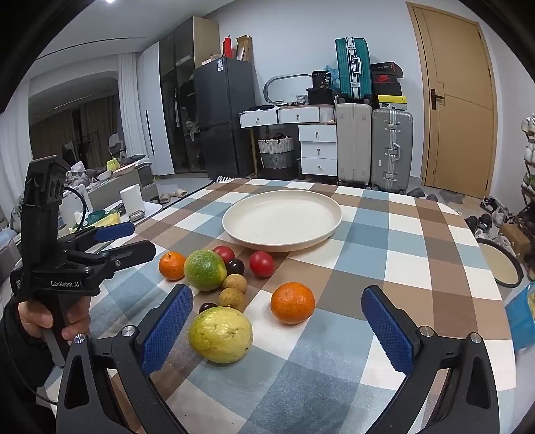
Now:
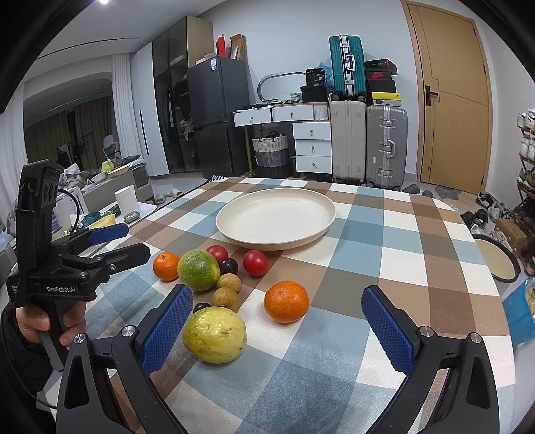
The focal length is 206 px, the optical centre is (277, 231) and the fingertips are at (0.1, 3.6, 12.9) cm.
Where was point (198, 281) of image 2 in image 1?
[204, 281]
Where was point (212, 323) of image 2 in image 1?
[219, 323]
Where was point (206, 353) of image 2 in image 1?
[211, 352]
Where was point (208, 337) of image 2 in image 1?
[214, 336]
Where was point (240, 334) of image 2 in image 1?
[246, 334]
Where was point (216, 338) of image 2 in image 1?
[222, 337]
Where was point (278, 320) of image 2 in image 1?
[283, 321]
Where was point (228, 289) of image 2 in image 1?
[234, 289]
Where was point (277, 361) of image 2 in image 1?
[282, 362]
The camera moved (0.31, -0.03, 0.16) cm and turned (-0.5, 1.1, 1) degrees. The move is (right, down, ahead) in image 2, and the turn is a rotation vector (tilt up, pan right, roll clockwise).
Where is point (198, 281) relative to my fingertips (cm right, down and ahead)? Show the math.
Same point in image 1: (204, 281)
Lens distortion: small
Corrected for the turn = (204, 281) rotated by (0.5, -1.1, -1) degrees = (201, 281)
Shift in x = 201 − 198 = 3 px, too small to triangulate
Depth by eye ≈ 20.2 cm
Right of the camera ≈ -8.4 cm
Down from the camera ≈ 5.2 cm
From the fingertips = (right, down, depth) − fingertips = (-8.4, 5.2, 20.2) − (0.1, 3.6, 12.9) = (-8.5, 1.6, 7.3) cm
Between the fingers? no
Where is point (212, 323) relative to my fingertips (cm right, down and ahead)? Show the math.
Same point in image 1: (219, 323)
Lens distortion: too large to triangulate
Depth by eye ≈ 13.4 cm
Right of the camera ≈ -4.7 cm
Down from the camera ≈ 6.7 cm
From the fingertips = (right, down, depth) − fingertips = (-4.7, 6.7, 13.4) − (0.1, 3.6, 12.9) = (-4.8, 3.1, 0.5) cm
Between the fingers? no
